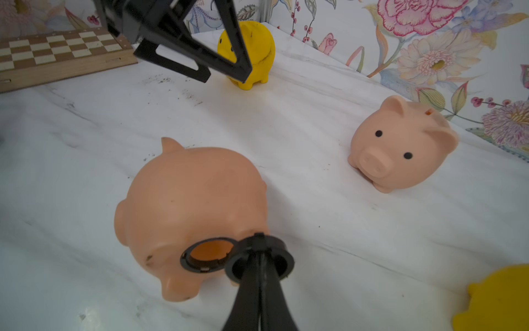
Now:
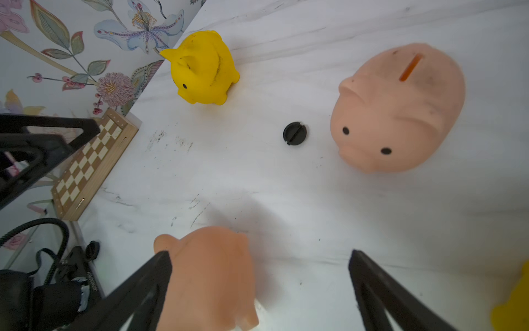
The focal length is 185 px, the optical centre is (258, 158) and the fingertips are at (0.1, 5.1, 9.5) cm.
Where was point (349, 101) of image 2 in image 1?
[388, 113]
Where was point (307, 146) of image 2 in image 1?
[317, 152]
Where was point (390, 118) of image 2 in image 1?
[419, 130]
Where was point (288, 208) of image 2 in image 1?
[293, 190]
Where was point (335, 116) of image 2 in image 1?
[367, 124]
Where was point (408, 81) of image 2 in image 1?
[430, 116]
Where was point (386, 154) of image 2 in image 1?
[407, 159]
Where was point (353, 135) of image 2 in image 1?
[385, 137]
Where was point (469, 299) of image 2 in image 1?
[435, 304]
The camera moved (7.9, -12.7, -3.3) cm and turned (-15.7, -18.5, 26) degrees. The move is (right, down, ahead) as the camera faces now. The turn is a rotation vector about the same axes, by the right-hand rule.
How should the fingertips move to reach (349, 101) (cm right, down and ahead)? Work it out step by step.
Same point in image 1: (388, 113)
Lens distortion: small
Corrected for the turn = (388, 113) rotated by (15.7, 18.5, -26) degrees = (477, -85)
Parallax in y = -85 - 101 = -186 px
Pixels from centre = -85 - 158 = -243 px
Depth = (focal length * move down - pixels from centre * move ahead) / parallax = (185 * (-12.7) - (-243) * (-3.3)) / (-186) = (-2349.5 - 801.9) / (-186) = -3151.4 / (-186) = 16.9 cm
Right of the camera ≈ 8.4 cm
Down from the camera ≈ -4.8 cm
Offset = (right, down, depth) - fingertips = (8.4, -4.8, 16.9) - (0.1, 5.1, 9.5) = (8.3, -9.9, 7.4) cm
Would closing now pinch that exact spot? no
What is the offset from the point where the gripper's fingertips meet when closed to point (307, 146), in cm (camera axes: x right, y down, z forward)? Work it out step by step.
Same point in image 1: (317, 152)
Lens distortion: small
Corrected for the turn = (317, 152) rotated by (15.7, 18.5, -26) degrees = (374, 46)
Parallax in y = 46 - 146 = -100 px
Pixels from centre = 46 - 158 = -112 px
Depth = (focal length * move down - pixels from centre * move ahead) / parallax = (185 * (-12.7) - (-112) * (-3.3)) / (-100) = (-2349.5 - 369.6) / (-100) = -2719.1 / (-100) = 27.2 cm
Right of the camera ≈ 7.2 cm
Down from the camera ≈ -1.6 cm
Offset = (right, down, depth) - fingertips = (7.2, -1.6, 27.2) - (0.1, 5.1, 9.5) = (7.1, -6.7, 17.7) cm
Would closing now pinch that exact spot? no
